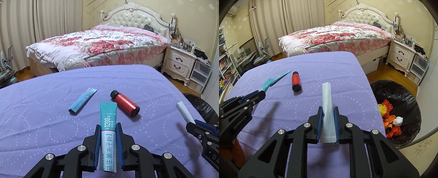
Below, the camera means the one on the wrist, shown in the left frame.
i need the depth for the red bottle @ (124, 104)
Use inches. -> 7.7 in
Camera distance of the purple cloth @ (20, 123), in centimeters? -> 16.2 cm
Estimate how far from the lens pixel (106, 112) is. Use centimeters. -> 12.9 cm
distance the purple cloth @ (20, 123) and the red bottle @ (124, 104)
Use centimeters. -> 23.3 cm
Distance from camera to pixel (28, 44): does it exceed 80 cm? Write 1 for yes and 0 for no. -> 1
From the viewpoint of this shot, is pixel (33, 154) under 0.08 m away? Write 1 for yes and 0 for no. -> 0
